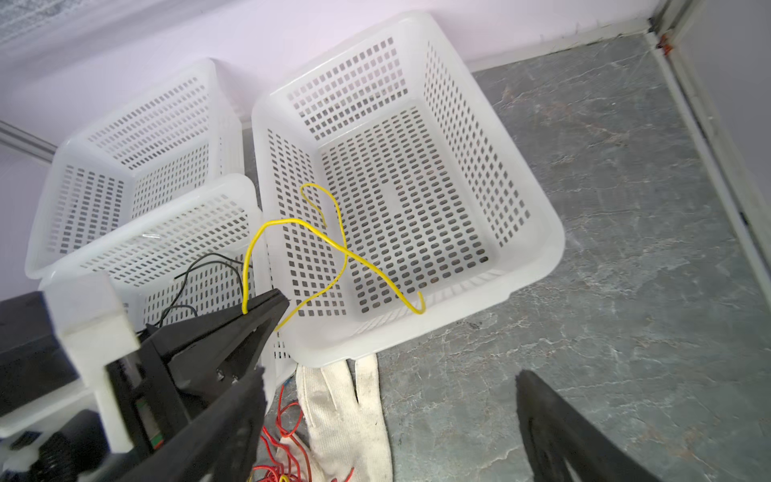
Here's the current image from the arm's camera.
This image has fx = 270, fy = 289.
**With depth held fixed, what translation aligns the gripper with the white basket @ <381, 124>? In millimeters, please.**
Adjust 7 mm left and 37 mm up.

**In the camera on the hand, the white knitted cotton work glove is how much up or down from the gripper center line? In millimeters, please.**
Around 229 mm down, I think.

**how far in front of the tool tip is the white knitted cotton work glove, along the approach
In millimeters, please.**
Something like 126 mm.

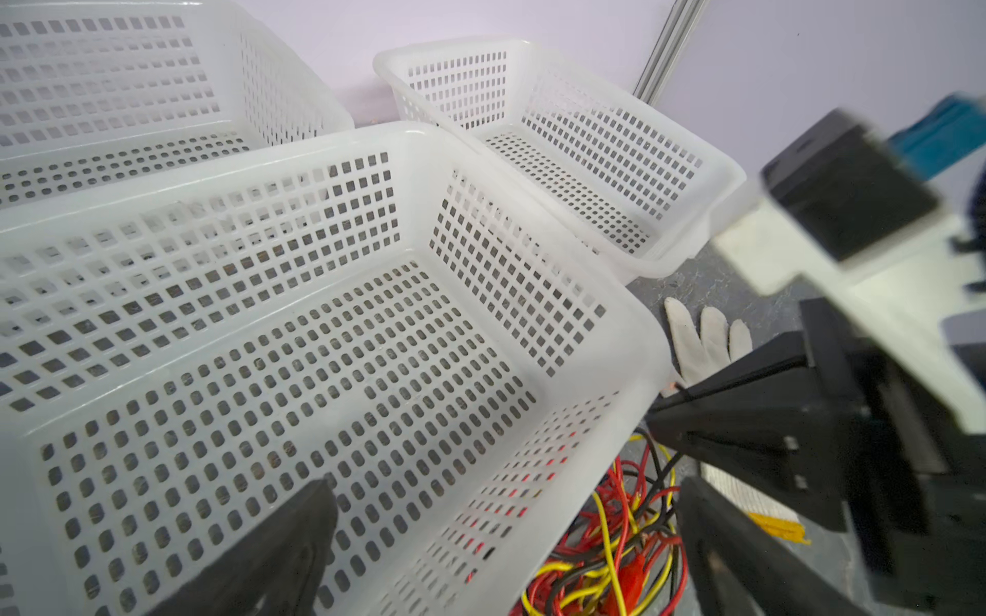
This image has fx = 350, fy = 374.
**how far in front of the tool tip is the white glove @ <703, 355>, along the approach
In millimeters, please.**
Something like 232 mm.

